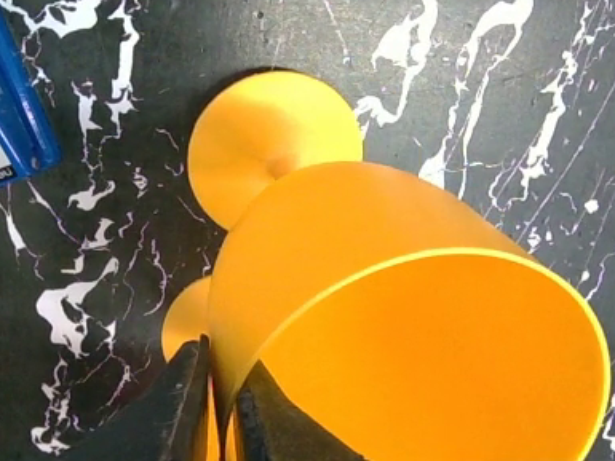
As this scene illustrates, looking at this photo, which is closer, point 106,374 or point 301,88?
point 301,88

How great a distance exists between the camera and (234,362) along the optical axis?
0.407ft

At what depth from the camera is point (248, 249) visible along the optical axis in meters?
0.152

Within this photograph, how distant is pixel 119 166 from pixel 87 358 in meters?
0.101

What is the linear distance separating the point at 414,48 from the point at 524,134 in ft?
0.214

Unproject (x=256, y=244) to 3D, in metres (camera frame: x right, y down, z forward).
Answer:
(-0.013, 0.004, 0.151)

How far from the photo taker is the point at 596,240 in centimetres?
32.1

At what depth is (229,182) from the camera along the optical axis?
0.902 feet

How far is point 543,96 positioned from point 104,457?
0.879 ft

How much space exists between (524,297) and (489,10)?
170 mm

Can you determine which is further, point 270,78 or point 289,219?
point 270,78

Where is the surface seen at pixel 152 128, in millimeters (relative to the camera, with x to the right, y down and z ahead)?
(-68, -45, 274)

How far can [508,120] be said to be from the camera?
29.6cm

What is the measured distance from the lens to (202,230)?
29.2cm

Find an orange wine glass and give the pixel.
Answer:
(416, 305)

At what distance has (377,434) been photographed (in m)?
0.171

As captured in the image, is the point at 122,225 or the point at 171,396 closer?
the point at 171,396

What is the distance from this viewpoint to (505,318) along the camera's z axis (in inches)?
6.24
